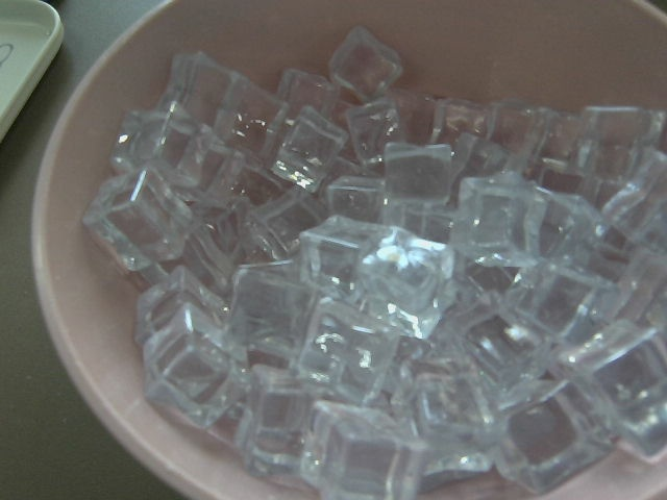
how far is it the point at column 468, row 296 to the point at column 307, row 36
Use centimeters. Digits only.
12.5
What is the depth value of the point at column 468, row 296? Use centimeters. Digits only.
15.7
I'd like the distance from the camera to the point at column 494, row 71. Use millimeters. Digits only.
204
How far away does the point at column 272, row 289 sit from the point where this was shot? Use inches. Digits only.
5.7
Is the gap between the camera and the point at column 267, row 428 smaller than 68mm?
no
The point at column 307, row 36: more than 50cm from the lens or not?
no
